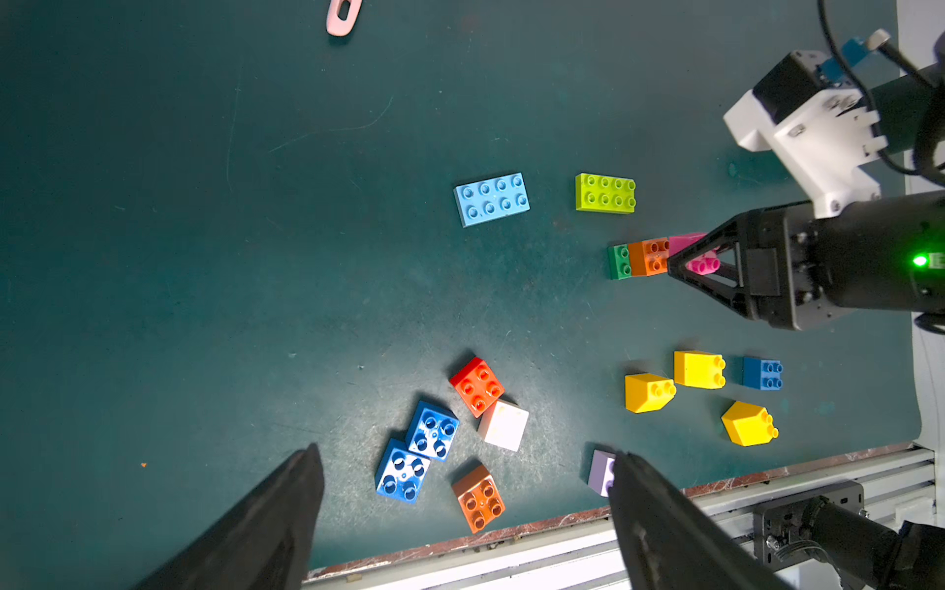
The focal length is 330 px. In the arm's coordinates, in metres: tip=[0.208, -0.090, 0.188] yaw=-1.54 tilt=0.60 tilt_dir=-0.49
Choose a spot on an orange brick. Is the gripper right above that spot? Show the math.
Orange brick: at (477, 494)
Where the gripper would land: (396, 366)
Error right in the image ~ 0.064 m
Error up in the image ~ -0.099 m
Image right, in the arm's axes = (cos(yaw), sin(yaw)) = (cos(-1.54), sin(-1.54)) = (0.031, -1.000)
Image up, in the arm's axes = (-sin(yaw), cos(yaw)) = (1.000, 0.031)
Move = error right * image right + error up * image up = 0.064 * (0.031, -1.000) + (-0.099) * (1.000, 0.031) = (-0.097, -0.067) m
New position = tip + move = (0.208, -0.090) + (-0.097, -0.067) = (0.111, -0.157) m
Length of the move = sqrt((-0.097)**2 + (-0.067)**2) = 0.118 m
Lined up (within 0.02 m)? 0.118 >= 0.02, so no
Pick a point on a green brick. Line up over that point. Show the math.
Green brick: at (605, 193)
Where the gripper would land: (396, 366)
Error right in the image ~ 0.194 m
Error up in the image ~ 0.145 m
Image right, in the arm's axes = (cos(yaw), sin(yaw)) = (cos(-1.54), sin(-1.54)) = (0.031, -1.000)
Image up, in the arm's axes = (-sin(yaw), cos(yaw)) = (1.000, 0.031)
Move = error right * image right + error up * image up = 0.194 * (0.031, -1.000) + 0.145 * (1.000, 0.031) = (0.151, -0.190) m
New position = tip + move = (0.208, -0.090) + (0.151, -0.190) = (0.359, -0.280) m
Length of the move = sqrt(0.151**2 + (-0.190)**2) = 0.243 m
Lined up to begin with (within 0.02 m)? 0.243 >= 0.02, so no
